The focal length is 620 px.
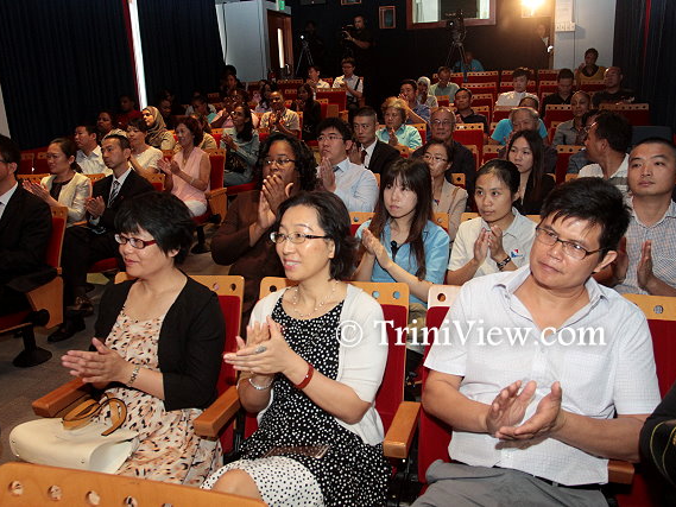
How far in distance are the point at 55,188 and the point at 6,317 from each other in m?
1.45

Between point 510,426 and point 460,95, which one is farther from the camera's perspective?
point 460,95

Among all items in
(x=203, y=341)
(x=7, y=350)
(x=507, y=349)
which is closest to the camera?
(x=507, y=349)

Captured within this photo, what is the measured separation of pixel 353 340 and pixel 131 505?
81 centimetres

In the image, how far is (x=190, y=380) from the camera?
2011 mm

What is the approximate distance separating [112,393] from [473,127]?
16.7 feet

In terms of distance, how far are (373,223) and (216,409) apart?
127 centimetres

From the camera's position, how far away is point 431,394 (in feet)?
5.53

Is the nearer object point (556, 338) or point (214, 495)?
point (214, 495)

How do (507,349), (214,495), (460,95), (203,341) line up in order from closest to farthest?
(214,495) → (507,349) → (203,341) → (460,95)

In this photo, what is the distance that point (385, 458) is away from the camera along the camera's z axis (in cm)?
182

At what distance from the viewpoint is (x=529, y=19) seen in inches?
514

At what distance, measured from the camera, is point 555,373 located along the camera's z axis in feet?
5.25

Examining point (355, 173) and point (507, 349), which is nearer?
point (507, 349)

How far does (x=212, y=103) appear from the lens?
1197cm

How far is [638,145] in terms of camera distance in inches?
105

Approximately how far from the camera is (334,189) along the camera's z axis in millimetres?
4012

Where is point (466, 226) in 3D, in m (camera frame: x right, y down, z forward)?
(0.59, -0.13, 2.83)

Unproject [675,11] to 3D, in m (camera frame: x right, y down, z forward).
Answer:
(3.95, -2.84, 7.19)

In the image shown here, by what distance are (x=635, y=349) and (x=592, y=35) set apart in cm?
1226

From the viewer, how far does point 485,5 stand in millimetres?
13595

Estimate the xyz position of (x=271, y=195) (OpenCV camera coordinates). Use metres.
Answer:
(-0.31, -0.27, 2.84)

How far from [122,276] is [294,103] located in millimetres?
8682
